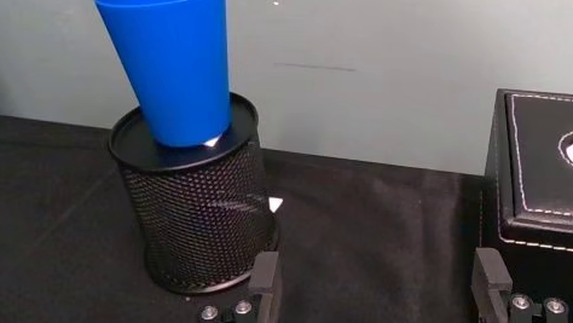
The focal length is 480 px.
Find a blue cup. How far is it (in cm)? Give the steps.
Position in the image: (174, 57)
Edges: (121, 62), (228, 59)
Size in pixels = √((228 − 121)² + (62 − 59)²) = 107 px
True size ≈ 5.1 cm
Depth = focal length × true size / size in pixels = 480 × 5.1 / 107 = 22.9 cm
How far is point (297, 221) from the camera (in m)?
0.340
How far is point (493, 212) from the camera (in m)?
0.241
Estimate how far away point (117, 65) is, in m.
0.774
